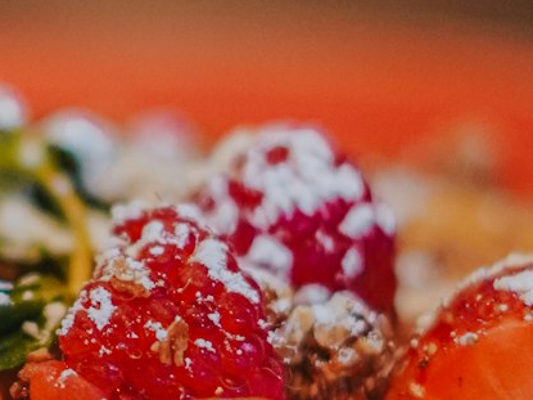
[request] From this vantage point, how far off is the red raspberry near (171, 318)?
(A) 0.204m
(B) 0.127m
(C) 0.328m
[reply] (A) 0.204m
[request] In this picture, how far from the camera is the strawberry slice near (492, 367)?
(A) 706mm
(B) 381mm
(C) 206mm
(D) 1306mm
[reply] (C) 206mm
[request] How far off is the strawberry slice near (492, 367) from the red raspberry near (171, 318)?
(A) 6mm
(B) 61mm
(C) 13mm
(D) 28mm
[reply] (D) 28mm
